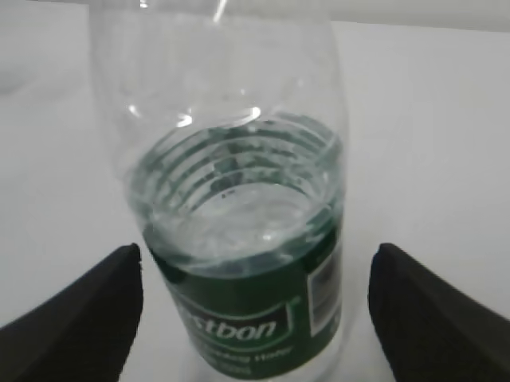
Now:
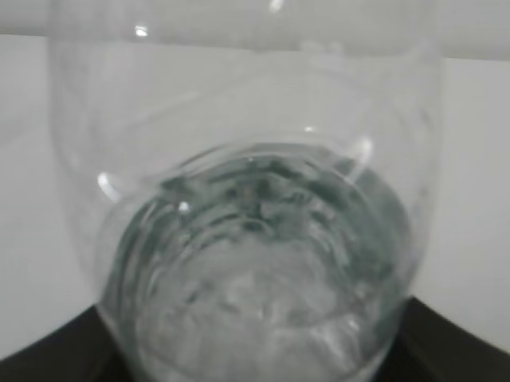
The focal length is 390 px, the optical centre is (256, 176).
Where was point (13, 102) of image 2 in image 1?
[54, 64]
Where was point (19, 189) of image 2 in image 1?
[78, 140]
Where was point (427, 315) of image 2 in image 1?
on the gripper
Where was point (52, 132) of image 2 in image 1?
[97, 92]
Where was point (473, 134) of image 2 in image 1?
[486, 98]
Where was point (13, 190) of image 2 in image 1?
[72, 141]
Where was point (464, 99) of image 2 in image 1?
[479, 68]
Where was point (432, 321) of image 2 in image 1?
on the gripper
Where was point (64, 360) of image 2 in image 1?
on the gripper
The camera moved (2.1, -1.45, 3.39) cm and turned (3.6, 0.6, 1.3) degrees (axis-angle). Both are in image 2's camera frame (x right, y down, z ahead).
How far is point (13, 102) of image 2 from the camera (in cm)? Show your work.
In image 1: (54, 64)
Lens distortion: small
Corrected for the turn = (54, 64) rotated by (-3.6, -0.6, -1.3) degrees = (50, 94)
Disparity in x = 50 - 13 = 37 px
Pixels from centre = 50 - 256 = -206 px
Depth = (focal length · move right - pixels from centre · move ahead) / disparity = (390 · 2.1 - (-206) · 3.39) / 37 = (819 - (-698.34)) / 37 = 1517.34 / 37 = 41.0 cm
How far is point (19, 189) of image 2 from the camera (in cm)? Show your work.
In image 1: (78, 140)
Lens distortion: small
Corrected for the turn = (78, 140) rotated by (-3.6, -0.6, -1.3) degrees = (73, 169)
Disparity in x = 73 - 19 = 54 px
Pixels from centre = 73 - 256 = -183 px
Depth = (focal length · move right - pixels from centre · move ahead) / disparity = (390 · 2.1 - (-183) · 3.39) / 54 = (819 - (-620.37)) / 54 = 1439.37 / 54 = 26.7 cm
